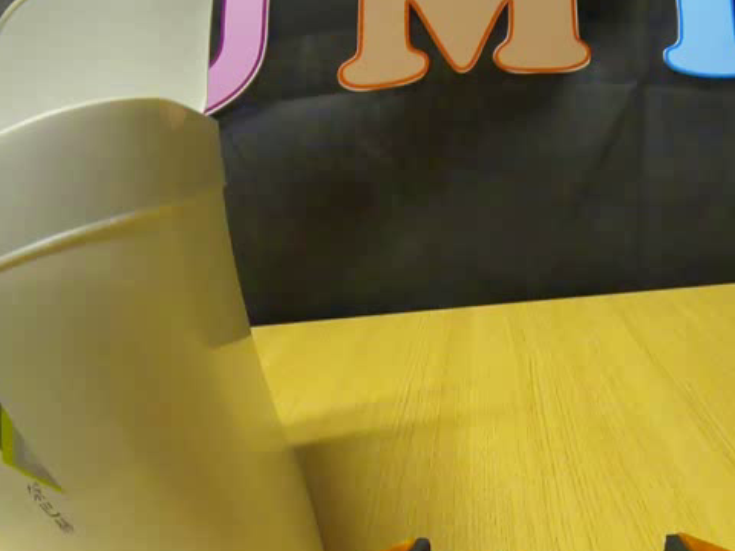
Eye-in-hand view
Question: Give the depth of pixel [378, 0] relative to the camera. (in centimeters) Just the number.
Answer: 52.2

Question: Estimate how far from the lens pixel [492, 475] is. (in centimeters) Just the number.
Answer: 30.8

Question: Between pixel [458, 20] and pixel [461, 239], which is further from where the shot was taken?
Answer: pixel [461, 239]

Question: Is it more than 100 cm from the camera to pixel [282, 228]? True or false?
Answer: False

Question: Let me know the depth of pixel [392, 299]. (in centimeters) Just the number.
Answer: 69.0

